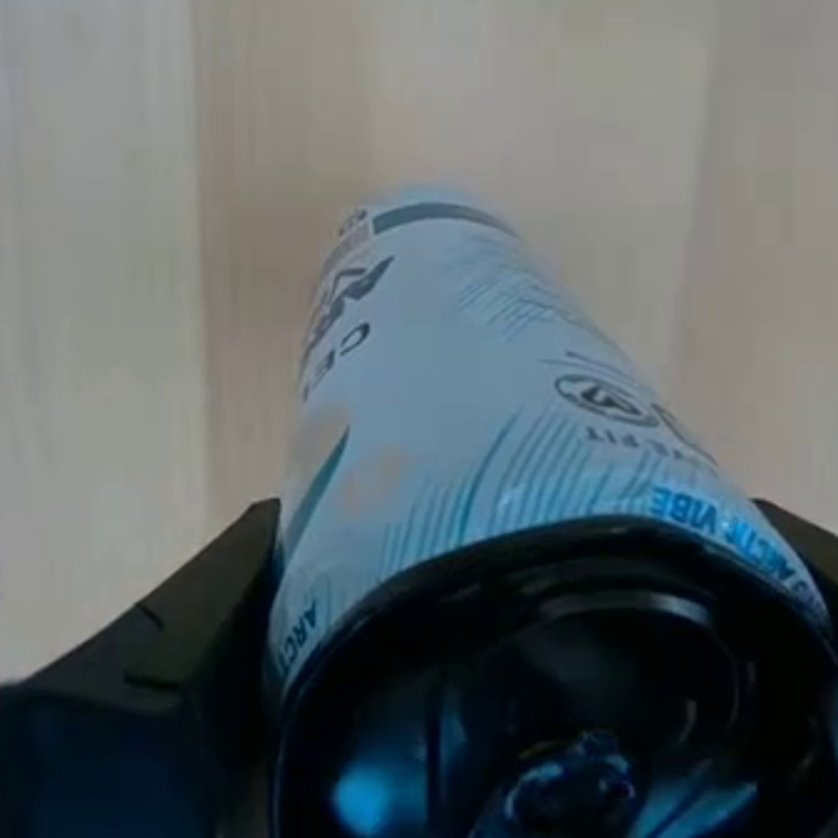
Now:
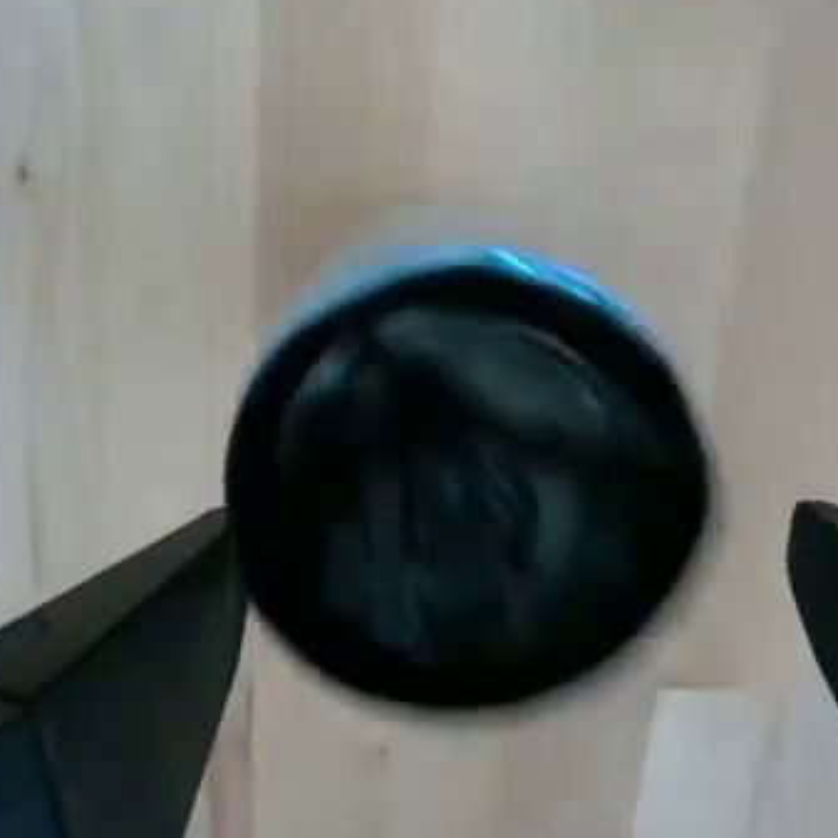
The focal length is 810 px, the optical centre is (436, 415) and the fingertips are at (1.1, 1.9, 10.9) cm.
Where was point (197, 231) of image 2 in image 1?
[136, 234]
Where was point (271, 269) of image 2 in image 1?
[217, 271]
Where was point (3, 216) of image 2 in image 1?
out of view
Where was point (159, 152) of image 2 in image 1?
[92, 151]
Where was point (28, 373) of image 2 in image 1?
out of view
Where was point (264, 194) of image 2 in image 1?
[205, 192]
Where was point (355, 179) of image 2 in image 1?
[301, 173]
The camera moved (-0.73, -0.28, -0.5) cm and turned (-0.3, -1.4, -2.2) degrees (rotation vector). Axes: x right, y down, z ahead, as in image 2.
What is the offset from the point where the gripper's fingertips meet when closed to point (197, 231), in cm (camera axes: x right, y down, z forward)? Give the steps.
In image 1: (136, 234)
Lens distortion: small
Without the rotation = (136, 234) rotated by (0.3, 1.4, 2.2) degrees = (165, 220)
Parallax in x = 165 - 197 = -32 px
Pixels from centre = 165 - 436 = -271 px
Depth = (focal length * move right - pixels from centre * move ahead) / parallax = (810 * (-0.73) - (-271) * (-0.5)) / (-32) = (-591.3 - 135.5) / (-32) = -726.8 / (-32) = 22.7 cm
Right of the camera = (x - centre x) * depth / focal length = (197 - 436) * 22.7 / 810 = -6.7 cm
Down from the camera = (y - centre y) * depth / focal length = (231 - 415) * 22.7 / 810 = -5.2 cm
From the fingertips = (right, down, depth) - fingertips = (-6.7, -5.2, 22.7) - (1.1, 1.9, 10.9) = (-7.8, -7.1, 11.8) cm
Would closing now pinch that exact spot? no
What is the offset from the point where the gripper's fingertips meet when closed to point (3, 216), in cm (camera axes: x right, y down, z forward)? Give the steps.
In image 1: out of view, so can't triangulate
Estimated depth ≈ 22.0 cm
Right of the camera = (x - centre x) * depth / focal length = (3 - 436) * 22.0 / 810 = -11.8 cm
Down from the camera = (y - centre y) * depth / focal length = (216 - 415) * 22.0 / 810 = -5.4 cm
From the fingertips = (right, down, depth) - fingertips = (-11.8, -5.4, 22.0) - (1.1, 1.9, 10.9) = (-12.9, -7.3, 11.1) cm
Would closing now pinch that exact spot? no
